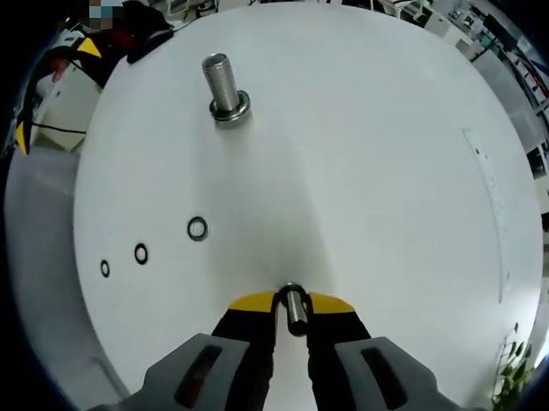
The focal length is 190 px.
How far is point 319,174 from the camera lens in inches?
5.68

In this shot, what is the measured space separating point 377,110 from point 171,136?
209 mm

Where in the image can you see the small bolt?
[294, 307]

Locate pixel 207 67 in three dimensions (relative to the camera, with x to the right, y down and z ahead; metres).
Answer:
(-0.046, -0.092, 0.096)

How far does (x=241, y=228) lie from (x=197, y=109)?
0.131 m

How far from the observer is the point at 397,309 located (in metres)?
0.117

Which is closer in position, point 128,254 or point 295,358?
point 295,358

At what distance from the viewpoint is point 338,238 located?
13.3 centimetres

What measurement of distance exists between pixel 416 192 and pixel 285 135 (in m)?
0.130

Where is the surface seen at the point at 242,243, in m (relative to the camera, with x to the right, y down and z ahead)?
(-0.023, 0.028, 0.135)

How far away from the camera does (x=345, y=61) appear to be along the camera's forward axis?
179 millimetres

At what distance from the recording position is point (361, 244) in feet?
0.430

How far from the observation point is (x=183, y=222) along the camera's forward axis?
0.140 m

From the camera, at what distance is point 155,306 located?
0.408ft

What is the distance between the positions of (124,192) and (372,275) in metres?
0.240

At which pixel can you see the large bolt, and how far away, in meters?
(223, 86), 0.114 meters

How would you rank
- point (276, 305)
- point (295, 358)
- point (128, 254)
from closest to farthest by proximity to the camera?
point (276, 305), point (295, 358), point (128, 254)

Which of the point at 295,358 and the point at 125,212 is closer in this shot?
the point at 295,358

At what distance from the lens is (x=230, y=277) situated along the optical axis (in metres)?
0.129
